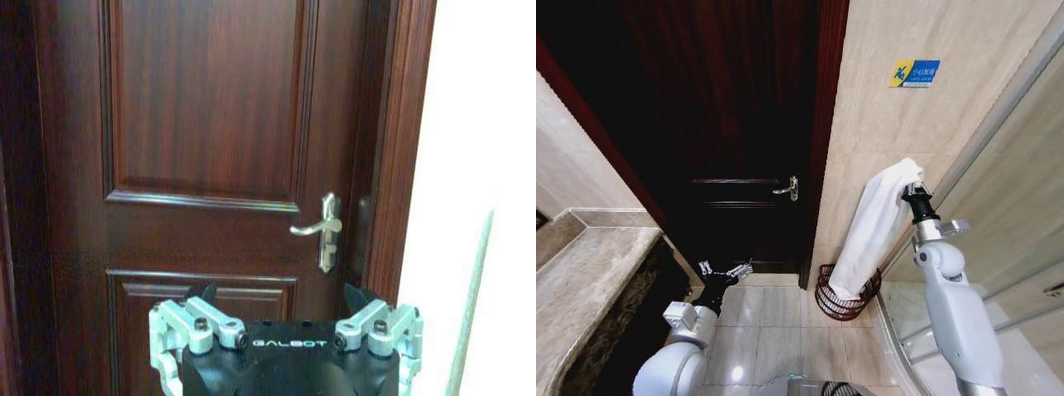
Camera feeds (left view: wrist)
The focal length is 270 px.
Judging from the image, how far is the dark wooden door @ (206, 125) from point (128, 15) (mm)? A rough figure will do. about 248 millimetres
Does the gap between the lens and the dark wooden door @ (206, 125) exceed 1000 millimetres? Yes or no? no
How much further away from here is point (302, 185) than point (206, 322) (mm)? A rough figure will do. about 544 millimetres
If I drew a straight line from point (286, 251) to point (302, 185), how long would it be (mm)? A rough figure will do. about 138 millimetres
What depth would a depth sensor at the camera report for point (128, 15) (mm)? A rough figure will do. about 605 millimetres
